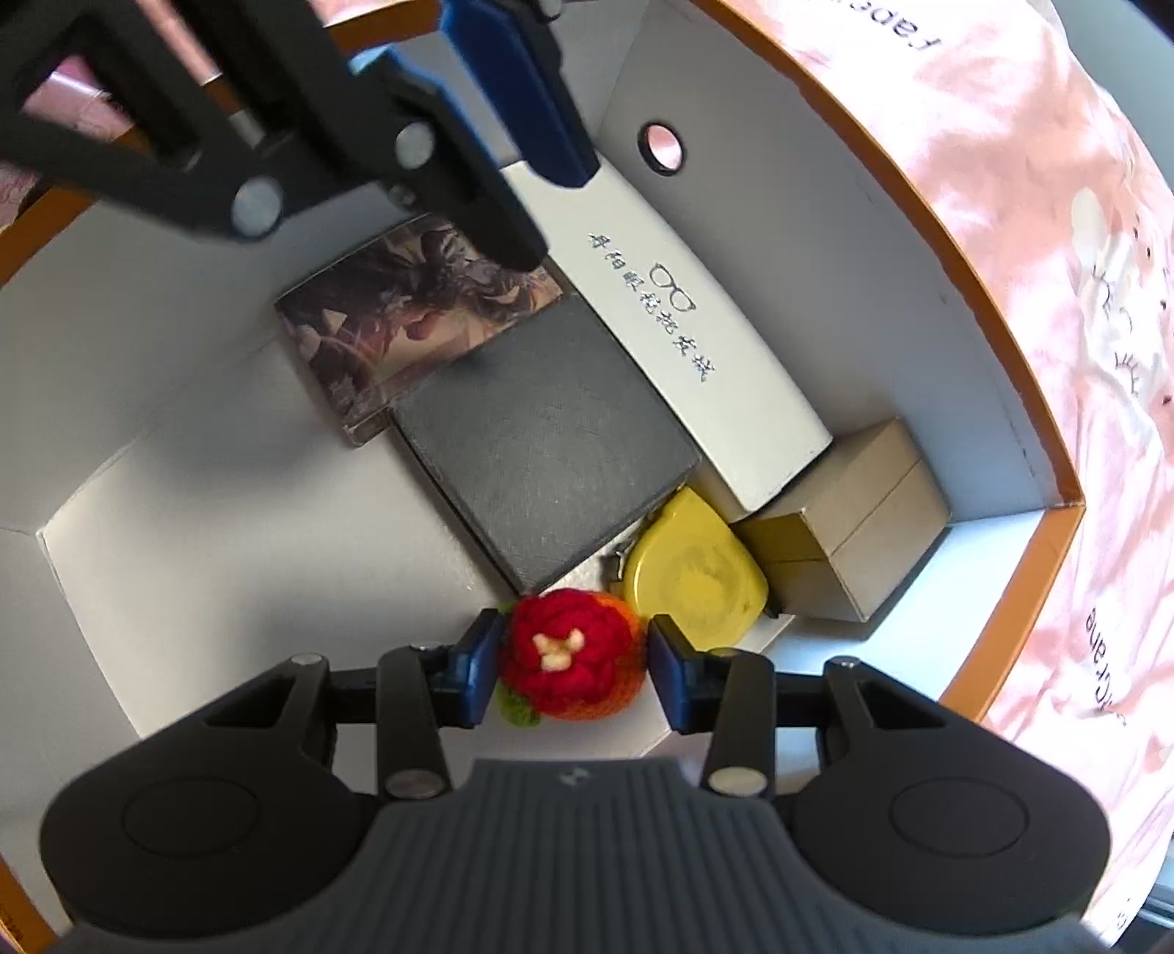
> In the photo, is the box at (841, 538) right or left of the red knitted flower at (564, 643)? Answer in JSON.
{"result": "right"}
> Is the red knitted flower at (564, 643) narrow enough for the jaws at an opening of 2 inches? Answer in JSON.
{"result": true}
